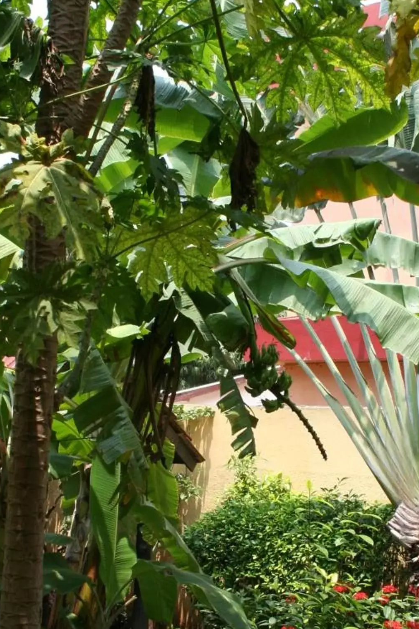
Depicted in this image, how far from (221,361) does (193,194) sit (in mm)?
1826

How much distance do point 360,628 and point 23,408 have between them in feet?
12.6

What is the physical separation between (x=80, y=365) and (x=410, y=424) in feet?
15.5

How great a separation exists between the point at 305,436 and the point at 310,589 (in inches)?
169

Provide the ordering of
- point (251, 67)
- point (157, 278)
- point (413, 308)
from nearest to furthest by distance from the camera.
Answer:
point (157, 278) < point (251, 67) < point (413, 308)

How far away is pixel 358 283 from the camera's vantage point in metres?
5.02

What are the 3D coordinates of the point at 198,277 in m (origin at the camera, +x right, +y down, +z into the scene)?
(-0.04, -0.13, 3.62)

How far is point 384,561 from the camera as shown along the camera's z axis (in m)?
8.54

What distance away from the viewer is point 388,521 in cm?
841

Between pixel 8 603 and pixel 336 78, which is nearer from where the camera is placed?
pixel 8 603

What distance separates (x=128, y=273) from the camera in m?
3.90

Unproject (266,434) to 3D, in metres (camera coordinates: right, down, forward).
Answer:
(0.67, 1.41, 11.73)

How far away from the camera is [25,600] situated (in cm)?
354

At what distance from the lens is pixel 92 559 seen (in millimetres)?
5753

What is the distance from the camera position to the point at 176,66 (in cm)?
414

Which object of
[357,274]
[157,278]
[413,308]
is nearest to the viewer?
[157,278]

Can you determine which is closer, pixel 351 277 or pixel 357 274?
pixel 351 277

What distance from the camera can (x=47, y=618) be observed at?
18.9ft

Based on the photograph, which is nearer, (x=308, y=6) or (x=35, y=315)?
(x=35, y=315)

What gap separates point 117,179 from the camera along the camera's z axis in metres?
6.11

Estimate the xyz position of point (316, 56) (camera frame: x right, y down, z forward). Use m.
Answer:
(0.44, -1.06, 4.27)

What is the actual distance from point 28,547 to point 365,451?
5633 mm

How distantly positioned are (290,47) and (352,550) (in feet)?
17.4
